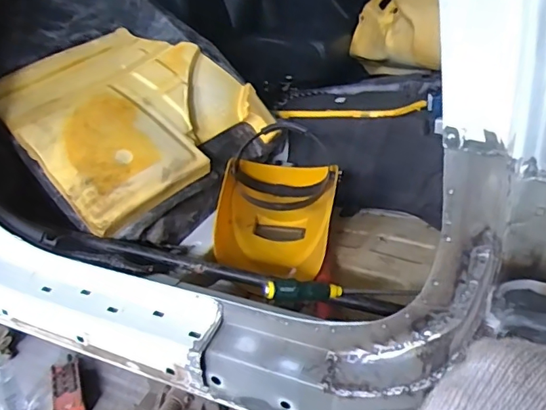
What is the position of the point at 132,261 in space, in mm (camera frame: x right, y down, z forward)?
(-256, 102, 922)

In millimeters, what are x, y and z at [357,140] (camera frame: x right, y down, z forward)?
(206, -157, 1251)

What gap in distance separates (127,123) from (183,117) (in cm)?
12.5

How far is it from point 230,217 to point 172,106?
30.6 centimetres

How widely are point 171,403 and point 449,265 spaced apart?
0.535 m

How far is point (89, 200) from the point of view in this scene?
1.035 m

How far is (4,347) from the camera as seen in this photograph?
147.0 cm

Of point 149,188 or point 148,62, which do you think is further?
point 148,62

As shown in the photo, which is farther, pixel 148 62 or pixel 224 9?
pixel 224 9

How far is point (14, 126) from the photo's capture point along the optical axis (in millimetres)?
1109

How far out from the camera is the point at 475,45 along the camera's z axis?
0.469 m

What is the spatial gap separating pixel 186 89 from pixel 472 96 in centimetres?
84.2

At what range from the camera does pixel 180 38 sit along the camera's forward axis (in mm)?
1315

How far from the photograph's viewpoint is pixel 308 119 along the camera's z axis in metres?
1.303

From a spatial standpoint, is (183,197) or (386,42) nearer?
(183,197)

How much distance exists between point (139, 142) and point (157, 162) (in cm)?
8.8

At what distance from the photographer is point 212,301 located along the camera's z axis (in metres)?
0.778

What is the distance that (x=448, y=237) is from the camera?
55.4 centimetres

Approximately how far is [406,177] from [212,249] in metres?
0.517

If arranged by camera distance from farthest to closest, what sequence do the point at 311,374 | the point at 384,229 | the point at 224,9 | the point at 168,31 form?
the point at 224,9
the point at 168,31
the point at 384,229
the point at 311,374

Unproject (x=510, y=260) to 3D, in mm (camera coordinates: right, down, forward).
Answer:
(212, 50, 460)

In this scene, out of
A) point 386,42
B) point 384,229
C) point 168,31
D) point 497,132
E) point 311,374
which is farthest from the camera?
point 386,42

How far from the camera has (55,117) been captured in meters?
1.116
